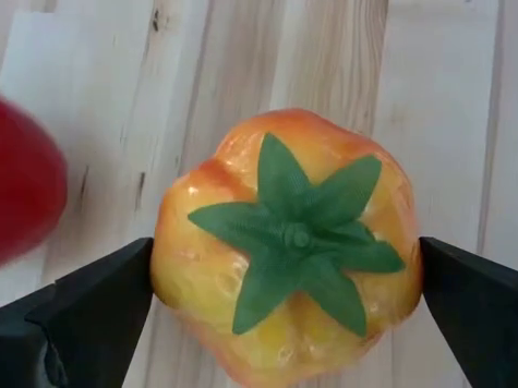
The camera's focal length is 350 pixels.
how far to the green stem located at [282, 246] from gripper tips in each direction Left: 4mm, up: 20mm, back: 30mm
